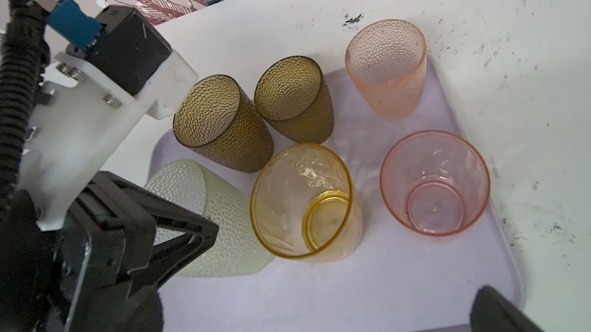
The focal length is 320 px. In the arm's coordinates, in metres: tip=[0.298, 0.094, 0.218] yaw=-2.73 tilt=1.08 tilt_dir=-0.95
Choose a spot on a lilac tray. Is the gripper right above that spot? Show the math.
Lilac tray: at (395, 297)
Where the gripper would land: (405, 323)
Offset right in the picture ≈ -0.006 m
Offset up in the picture ≈ 0.019 m
Picture right, in the arm's axes = (cos(yaw), sin(yaw)) = (cos(-2.73), sin(-2.73)) = (-0.916, -0.400)
Picture up, in the arm's axes = (-sin(yaw), cos(yaw)) = (0.400, -0.916)
Move = offset right × picture right + offset up × picture up = -0.006 × (-0.916, -0.400) + 0.019 × (0.400, -0.916) = (0.013, -0.015) m
Target = tip + move = (0.298, 0.094) + (0.013, -0.015) = (0.311, 0.079) m
Length of the move = √(0.013² + (-0.015)²) = 0.01985 m
Lined up (within 0.02 m)? 0.01985 < 0.02, so yes
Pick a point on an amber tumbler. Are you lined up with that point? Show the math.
Amber tumbler: at (211, 110)
Where the gripper would land: (405, 323)
Offset right in the picture ≈ -0.175 m
Offset up in the picture ≈ 0.194 m
Picture right, in the arm's axes = (cos(yaw), sin(yaw)) = (cos(-2.73), sin(-2.73)) = (-0.916, -0.400)
Picture up, in the arm's axes = (-sin(yaw), cos(yaw)) = (0.400, -0.916)
Move = offset right × picture right + offset up × picture up = -0.175 × (-0.916, -0.400) + 0.194 × (0.400, -0.916) = (0.238, -0.108) m
Target = tip + move = (0.298, 0.094) + (0.238, -0.108) = (0.536, -0.014) m
Length of the move = √(0.238² + (-0.108)²) = 0.261 m
Lined up (within 0.02 m)? 0.261 ≥ 0.02, so no
